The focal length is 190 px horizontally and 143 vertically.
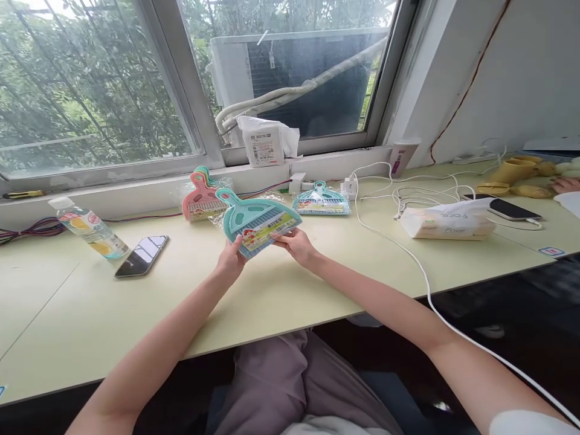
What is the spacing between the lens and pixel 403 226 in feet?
1.792

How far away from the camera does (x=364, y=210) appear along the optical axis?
0.637 metres

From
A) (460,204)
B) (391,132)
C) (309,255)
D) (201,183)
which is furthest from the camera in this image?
(391,132)

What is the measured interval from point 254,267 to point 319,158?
603 mm

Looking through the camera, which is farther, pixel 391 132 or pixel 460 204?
pixel 391 132

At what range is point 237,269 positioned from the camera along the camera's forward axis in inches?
14.04

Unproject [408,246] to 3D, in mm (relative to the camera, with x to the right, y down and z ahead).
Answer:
(271, 90, 493)

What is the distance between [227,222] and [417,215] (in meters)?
0.455

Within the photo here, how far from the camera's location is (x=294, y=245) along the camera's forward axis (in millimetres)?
384

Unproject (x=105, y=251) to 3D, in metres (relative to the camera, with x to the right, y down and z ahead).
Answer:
(-0.466, 0.115, 0.423)

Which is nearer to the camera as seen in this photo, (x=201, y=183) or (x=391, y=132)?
(x=201, y=183)

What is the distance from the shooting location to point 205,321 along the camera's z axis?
29.4 centimetres

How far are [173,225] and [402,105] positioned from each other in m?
0.983

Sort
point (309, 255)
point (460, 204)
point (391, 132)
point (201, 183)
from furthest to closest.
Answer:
point (391, 132) → point (201, 183) → point (460, 204) → point (309, 255)

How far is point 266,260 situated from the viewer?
1.296 ft

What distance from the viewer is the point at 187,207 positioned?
1.827ft

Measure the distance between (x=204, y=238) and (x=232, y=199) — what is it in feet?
0.824

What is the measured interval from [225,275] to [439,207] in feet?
1.602

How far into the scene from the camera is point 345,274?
0.362 metres

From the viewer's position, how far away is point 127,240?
0.521 m

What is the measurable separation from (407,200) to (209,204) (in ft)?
2.109

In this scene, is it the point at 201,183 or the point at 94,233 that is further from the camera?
the point at 201,183

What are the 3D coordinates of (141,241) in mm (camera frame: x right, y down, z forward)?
(-442, 95, 514)
